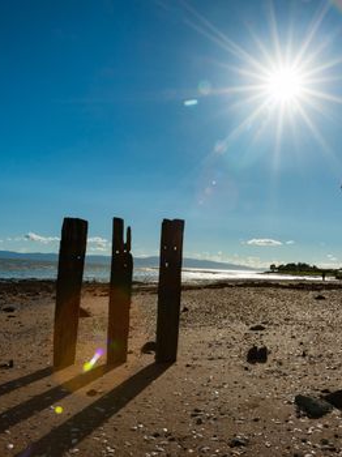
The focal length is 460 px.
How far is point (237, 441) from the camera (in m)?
4.512
